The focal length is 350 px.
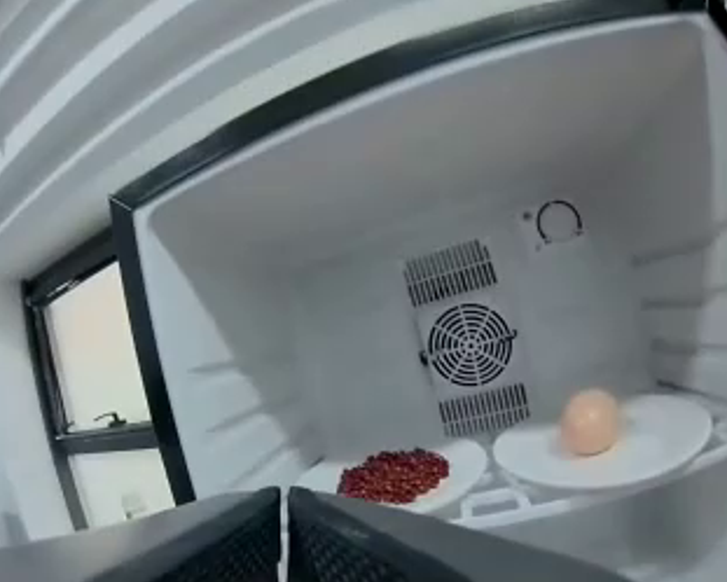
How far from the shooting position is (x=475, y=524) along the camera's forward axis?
0.593 feet

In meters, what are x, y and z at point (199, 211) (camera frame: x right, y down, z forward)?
(-0.104, -0.053, 0.210)

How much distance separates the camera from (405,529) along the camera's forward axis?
0.251ft

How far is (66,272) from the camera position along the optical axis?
1.252 meters

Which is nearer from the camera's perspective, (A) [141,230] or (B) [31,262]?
(A) [141,230]

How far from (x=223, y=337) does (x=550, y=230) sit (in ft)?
1.062

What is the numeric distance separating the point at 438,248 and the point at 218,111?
33.07 inches

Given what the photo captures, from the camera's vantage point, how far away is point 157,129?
0.867 meters

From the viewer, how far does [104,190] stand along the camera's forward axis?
3.262 ft

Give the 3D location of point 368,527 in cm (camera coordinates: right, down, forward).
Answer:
(0.3, 5.7, 7.7)

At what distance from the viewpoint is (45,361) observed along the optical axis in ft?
4.184

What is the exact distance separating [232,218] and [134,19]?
0.940 meters

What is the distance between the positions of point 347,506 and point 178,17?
114.1cm

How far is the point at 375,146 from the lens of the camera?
21.0cm

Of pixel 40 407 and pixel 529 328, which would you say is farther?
pixel 40 407

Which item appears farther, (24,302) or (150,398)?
(24,302)

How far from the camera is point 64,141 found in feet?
3.012
